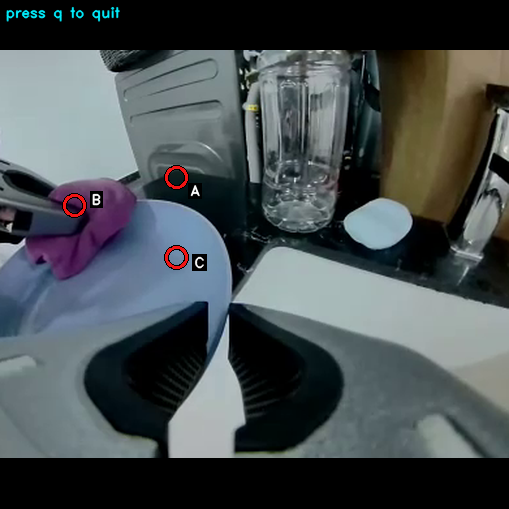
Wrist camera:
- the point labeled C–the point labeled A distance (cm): 25.6
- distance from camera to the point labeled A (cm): 35.6
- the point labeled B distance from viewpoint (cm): 14.2
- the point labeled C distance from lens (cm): 17.3
